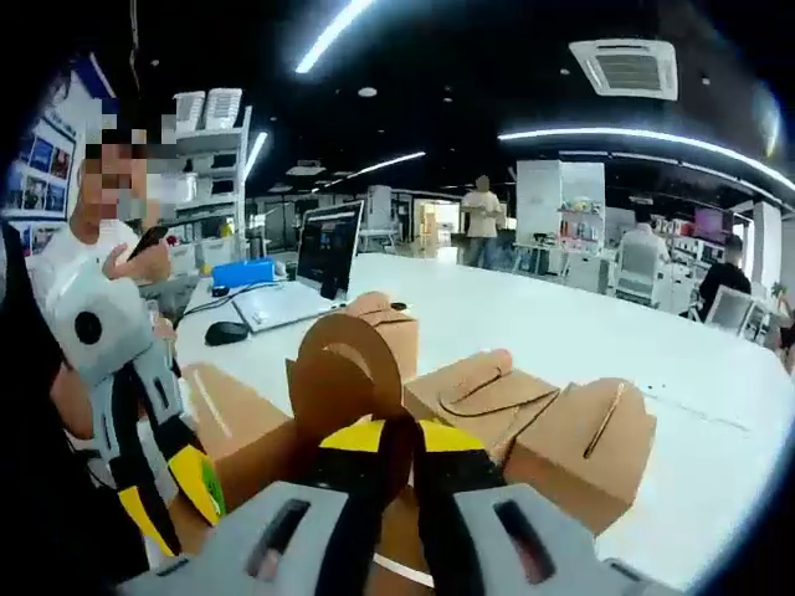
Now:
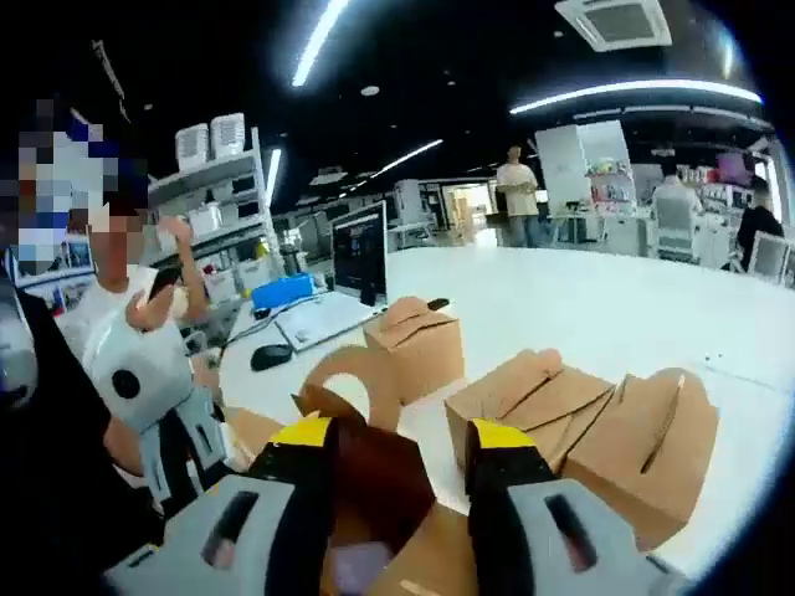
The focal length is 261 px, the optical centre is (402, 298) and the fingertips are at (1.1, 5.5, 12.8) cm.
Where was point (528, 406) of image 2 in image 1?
[480, 396]
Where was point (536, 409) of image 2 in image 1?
[487, 399]
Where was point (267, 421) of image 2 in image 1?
[229, 379]
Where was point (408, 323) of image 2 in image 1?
[370, 316]
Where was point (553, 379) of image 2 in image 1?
[504, 377]
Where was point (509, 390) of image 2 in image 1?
[463, 381]
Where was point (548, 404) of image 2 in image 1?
[498, 396]
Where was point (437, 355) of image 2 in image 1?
[395, 349]
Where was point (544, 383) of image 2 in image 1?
[496, 379]
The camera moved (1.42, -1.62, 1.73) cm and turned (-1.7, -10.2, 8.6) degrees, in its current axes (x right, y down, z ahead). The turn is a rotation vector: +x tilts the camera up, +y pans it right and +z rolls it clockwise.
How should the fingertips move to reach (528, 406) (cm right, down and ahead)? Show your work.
Same point in image 1: (480, 396)
Lens distortion: too large to triangulate
Depth ≈ 14.5 cm
Right of the camera ≈ 8.2 cm
Down from the camera ≈ 7.0 cm
From the fingertips = (right, down, depth) - fingertips = (8.2, 7.0, 14.5) - (1.1, 5.5, 12.8) = (7.1, 1.5, 1.7) cm
Is that point where the fingertips would close? no
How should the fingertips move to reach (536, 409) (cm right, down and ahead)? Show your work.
Same point in image 1: (487, 399)
Lens distortion: too large to triangulate
Depth ≈ 14.1 cm
Right of the camera ≈ 8.6 cm
Down from the camera ≈ 7.1 cm
From the fingertips = (right, down, depth) - fingertips = (8.6, 7.1, 14.1) - (1.1, 5.5, 12.8) = (7.5, 1.6, 1.3) cm
Is that point where the fingertips would close? no
